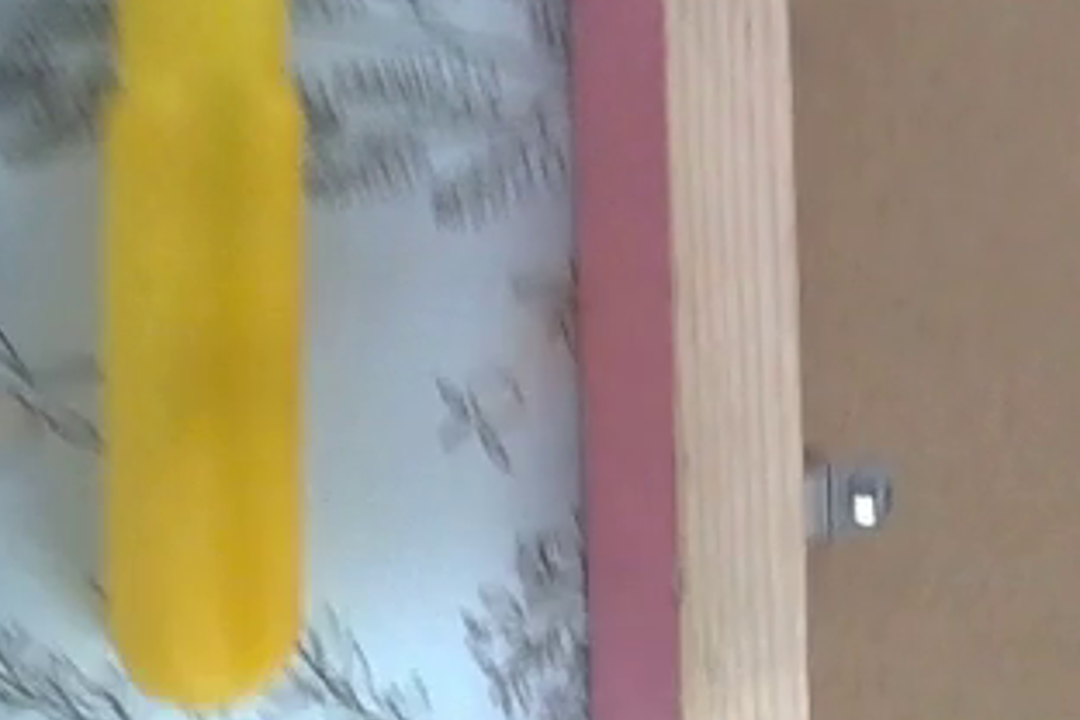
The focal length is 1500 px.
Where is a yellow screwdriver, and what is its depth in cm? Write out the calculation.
Position in the image: (202, 250)
Edges: (102, 148), (302, 148)
Apparent size = 302 − 102 = 200 px
Actual size ≈ 1.8 cm
Distance from the camera = focal length × actual size / apparent size = 1500 × 1.8 / 200 = 13.5 cm
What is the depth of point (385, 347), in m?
0.15
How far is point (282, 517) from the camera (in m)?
0.14
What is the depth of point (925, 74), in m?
0.17
